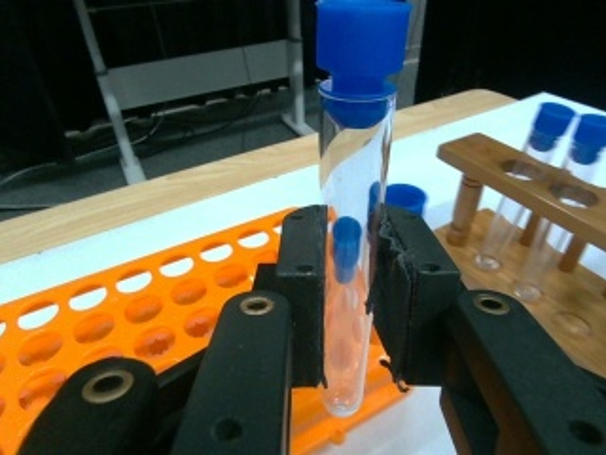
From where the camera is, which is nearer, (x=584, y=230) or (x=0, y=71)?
(x=584, y=230)

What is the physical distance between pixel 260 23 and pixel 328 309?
2129mm

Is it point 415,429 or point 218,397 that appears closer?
point 218,397

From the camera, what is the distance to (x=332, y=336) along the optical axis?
9.3 centimetres

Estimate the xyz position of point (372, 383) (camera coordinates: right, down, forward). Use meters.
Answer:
(0.030, 0.067, 0.175)

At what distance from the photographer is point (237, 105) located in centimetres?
218.7

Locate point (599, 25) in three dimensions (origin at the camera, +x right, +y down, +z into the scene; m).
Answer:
(0.677, -0.460, 0.919)

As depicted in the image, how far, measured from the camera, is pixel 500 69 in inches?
47.69

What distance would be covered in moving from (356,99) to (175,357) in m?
0.150

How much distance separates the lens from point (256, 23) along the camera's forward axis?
1.954 metres

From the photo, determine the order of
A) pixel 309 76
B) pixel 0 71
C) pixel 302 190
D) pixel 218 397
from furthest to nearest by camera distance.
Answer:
pixel 309 76 → pixel 0 71 → pixel 302 190 → pixel 218 397

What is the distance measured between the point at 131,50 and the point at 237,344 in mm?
1958

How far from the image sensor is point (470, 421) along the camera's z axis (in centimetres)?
6.6

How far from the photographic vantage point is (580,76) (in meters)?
0.995

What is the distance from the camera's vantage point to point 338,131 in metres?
0.066

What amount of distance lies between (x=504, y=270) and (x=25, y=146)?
5.653 ft

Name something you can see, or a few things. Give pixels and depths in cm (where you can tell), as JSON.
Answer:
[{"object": "orange rack", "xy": [97, 321], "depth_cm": 19.7}, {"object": "clear test tube", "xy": [351, 236]}]

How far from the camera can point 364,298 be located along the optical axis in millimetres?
87
